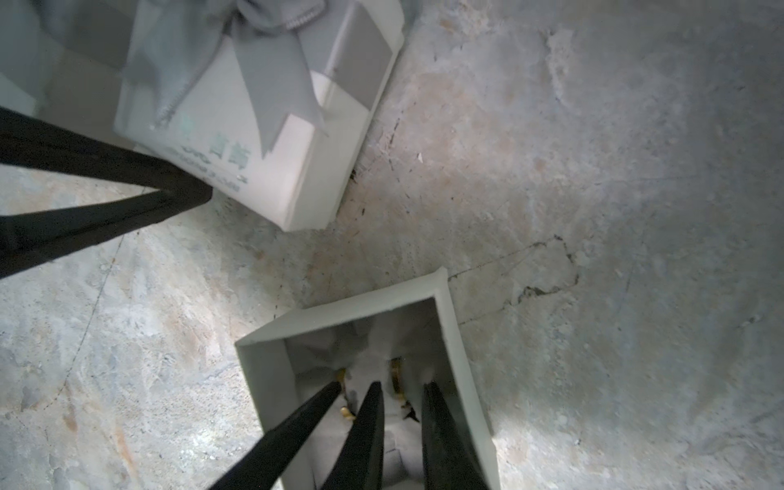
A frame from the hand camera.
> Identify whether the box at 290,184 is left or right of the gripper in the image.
left
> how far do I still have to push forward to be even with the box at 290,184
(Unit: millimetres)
19
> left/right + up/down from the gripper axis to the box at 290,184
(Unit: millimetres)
left by 34 / up by 65
